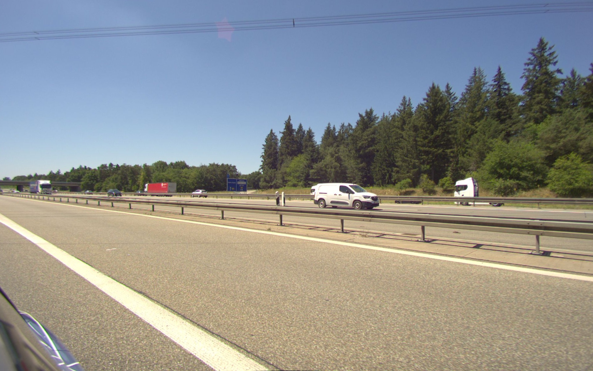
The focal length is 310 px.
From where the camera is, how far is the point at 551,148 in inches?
2341

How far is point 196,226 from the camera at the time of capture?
43.1 ft

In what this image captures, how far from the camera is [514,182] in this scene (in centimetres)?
5326

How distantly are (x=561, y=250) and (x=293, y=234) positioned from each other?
7224mm

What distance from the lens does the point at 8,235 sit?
36.1 feet

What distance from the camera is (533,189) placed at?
51.9 meters

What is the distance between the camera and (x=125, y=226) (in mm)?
13674

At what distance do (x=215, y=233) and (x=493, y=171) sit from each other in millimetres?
60537

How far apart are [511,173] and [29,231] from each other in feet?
207

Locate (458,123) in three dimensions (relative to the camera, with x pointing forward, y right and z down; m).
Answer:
(77.94, 42.02, -15.01)

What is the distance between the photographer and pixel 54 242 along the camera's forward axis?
30.7 ft

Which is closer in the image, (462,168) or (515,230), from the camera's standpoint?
(515,230)

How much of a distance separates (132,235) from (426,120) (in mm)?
81081

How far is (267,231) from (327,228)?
2599 millimetres

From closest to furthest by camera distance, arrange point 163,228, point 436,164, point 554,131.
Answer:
point 163,228 → point 554,131 → point 436,164

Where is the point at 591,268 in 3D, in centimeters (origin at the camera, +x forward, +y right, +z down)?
(578, 562, 153)

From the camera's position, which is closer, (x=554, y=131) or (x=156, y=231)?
(x=156, y=231)

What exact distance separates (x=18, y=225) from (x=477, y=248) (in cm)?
1868

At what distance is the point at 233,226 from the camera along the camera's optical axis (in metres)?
13.0

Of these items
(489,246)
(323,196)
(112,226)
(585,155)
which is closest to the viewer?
(489,246)

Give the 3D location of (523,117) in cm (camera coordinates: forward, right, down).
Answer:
(7916, 5958, -1662)

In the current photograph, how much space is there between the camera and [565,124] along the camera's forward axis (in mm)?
61684

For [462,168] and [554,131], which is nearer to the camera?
[554,131]
